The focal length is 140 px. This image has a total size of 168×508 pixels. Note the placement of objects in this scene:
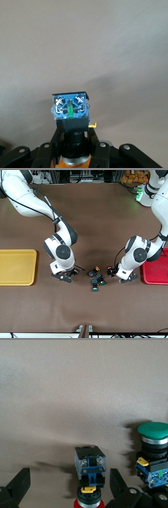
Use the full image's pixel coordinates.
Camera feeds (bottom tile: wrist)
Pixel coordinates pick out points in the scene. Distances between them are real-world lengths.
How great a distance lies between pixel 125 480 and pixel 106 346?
17.8cm

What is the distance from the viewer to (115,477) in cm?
13.1

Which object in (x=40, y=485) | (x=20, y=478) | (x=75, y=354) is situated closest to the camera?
(x=20, y=478)

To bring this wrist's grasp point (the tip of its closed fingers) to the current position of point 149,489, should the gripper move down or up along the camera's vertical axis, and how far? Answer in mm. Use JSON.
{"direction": "down", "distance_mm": 30}

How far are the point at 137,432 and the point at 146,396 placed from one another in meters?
0.048

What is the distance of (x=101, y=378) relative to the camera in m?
0.160

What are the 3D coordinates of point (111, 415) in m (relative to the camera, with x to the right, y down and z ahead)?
(0.035, -0.010, 0.172)

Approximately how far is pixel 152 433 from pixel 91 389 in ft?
0.284

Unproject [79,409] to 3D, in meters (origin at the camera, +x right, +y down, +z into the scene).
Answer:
(-0.005, -0.018, 0.162)

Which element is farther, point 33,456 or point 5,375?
point 33,456

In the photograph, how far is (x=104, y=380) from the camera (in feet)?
0.529

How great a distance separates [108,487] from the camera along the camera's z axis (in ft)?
0.635

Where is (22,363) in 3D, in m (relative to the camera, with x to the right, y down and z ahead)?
(-0.065, -0.064, 0.140)

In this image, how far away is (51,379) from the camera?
0.489 feet

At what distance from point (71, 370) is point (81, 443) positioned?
0.088 m

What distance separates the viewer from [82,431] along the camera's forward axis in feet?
0.552

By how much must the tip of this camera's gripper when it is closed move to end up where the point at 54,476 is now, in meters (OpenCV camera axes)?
(-0.022, 0.004, 0.010)

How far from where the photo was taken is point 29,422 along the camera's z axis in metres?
0.153

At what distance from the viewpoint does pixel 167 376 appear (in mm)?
176

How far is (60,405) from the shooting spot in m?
0.156

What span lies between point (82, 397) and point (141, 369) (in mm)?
81

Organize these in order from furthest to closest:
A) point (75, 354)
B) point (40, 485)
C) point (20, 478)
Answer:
point (40, 485)
point (75, 354)
point (20, 478)

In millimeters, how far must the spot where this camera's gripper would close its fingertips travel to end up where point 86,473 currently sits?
30

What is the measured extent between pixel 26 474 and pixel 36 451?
0.097 feet

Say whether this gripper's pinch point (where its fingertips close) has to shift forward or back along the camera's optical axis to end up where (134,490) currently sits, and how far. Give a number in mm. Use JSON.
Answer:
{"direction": "back", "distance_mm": 57}

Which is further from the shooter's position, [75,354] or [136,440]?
[136,440]

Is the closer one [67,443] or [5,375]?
[5,375]
